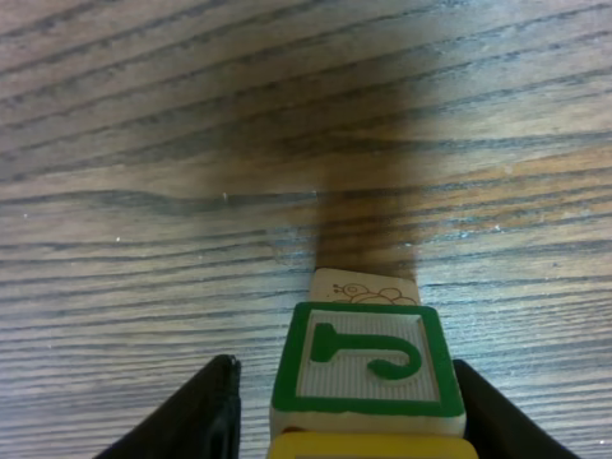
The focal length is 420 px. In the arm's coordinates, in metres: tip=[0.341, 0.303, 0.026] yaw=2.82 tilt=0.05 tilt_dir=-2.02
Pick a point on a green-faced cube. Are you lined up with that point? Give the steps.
Green-faced cube: at (366, 378)
Going straight down, the gripper lands at: (352, 306)
Gap right in the image ≈ 0.003 m
Gap up in the image ≈ 0.016 m, after correcting for the viewing angle (in raw pixels, the point is below the landing spot)
Image right, in the arm's axes = (cos(yaw), sin(yaw)) = (cos(2.82), sin(2.82)) = (-0.949, 0.316)
Image up, in the arm's axes = (-sin(yaw), cos(yaw)) = (-0.316, -0.949)
Move = gap right * image right + gap up * image up = 0.003 * (-0.949, 0.316) + 0.016 * (-0.316, -0.949) = (-0.008, -0.014) m
Goal = tip + move = (0.341, 0.303) + (-0.008, -0.014) = (0.333, 0.289) m
Length of the move = sqrt((-0.008)^2 + (-0.014)^2) = 0.016 m
Lined up (within 0.02 m)? 0.016 < 0.02, so yes
